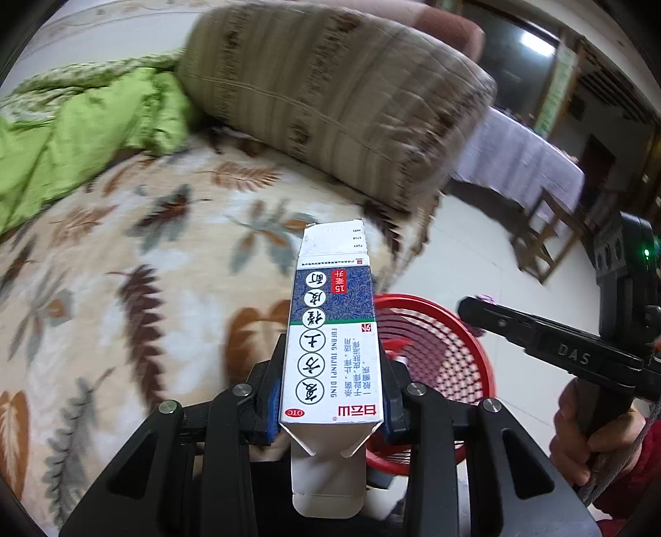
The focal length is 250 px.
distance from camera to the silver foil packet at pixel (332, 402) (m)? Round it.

silver foil packet not found

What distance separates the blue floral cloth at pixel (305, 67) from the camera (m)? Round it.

not in frame

State how much farther from the camera the surface at (158, 207) is than the bed at pixel (165, 256). (Unit: m) Round it.

0.07

